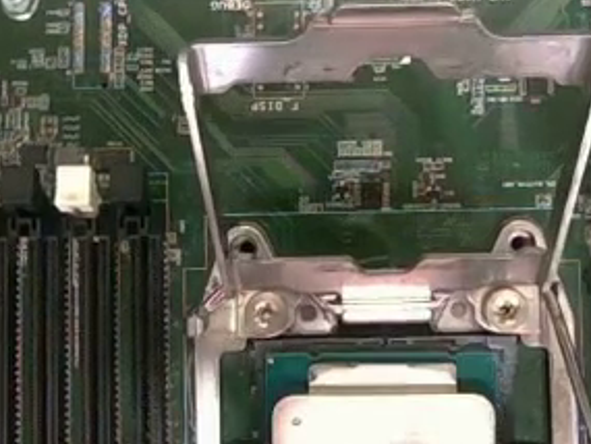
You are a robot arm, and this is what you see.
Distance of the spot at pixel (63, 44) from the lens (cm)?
about 17.0 centimeters
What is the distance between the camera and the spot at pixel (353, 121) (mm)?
about 167 millimeters
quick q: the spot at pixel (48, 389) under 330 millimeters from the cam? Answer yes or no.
yes
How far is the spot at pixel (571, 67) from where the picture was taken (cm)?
about 16.1 centimeters
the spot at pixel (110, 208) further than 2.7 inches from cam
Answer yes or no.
yes
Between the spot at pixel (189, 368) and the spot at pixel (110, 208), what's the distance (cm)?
about 3.5 centimeters
